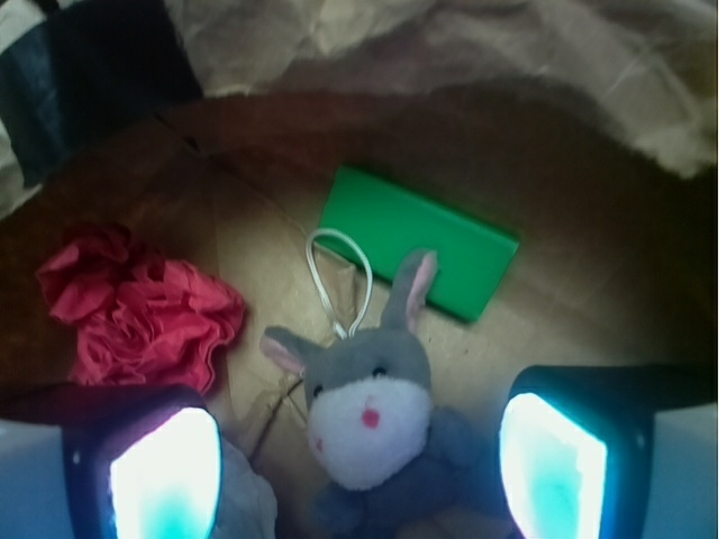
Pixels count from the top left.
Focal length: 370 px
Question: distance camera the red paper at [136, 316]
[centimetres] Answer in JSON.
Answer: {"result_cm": 11.5}

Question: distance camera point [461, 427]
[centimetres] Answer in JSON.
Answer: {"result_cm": 9.1}

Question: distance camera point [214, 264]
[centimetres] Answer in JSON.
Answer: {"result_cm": 14.1}

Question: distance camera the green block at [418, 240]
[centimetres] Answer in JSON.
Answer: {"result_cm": 11.3}

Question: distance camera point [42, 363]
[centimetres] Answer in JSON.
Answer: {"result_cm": 15.5}

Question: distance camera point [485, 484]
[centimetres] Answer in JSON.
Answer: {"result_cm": 9.3}

